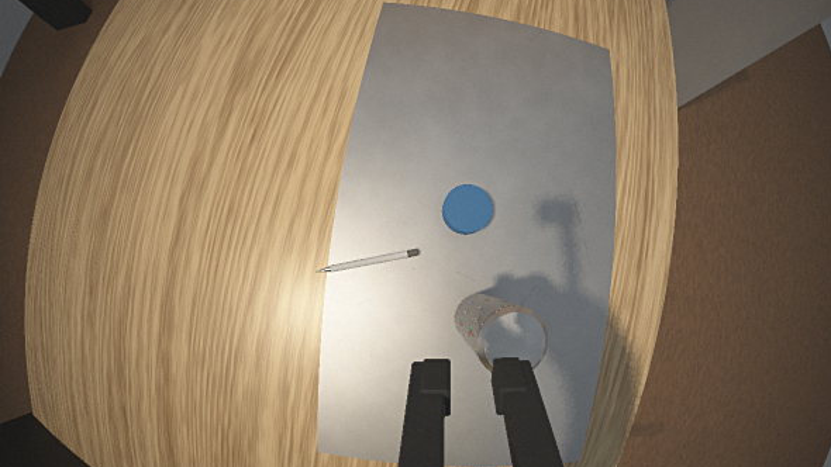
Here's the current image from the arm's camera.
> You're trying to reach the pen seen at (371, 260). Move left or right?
left
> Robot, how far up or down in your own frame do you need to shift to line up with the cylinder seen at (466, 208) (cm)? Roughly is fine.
up by 2 cm
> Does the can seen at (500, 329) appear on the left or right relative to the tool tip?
right
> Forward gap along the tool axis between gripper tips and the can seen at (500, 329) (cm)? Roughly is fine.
8 cm
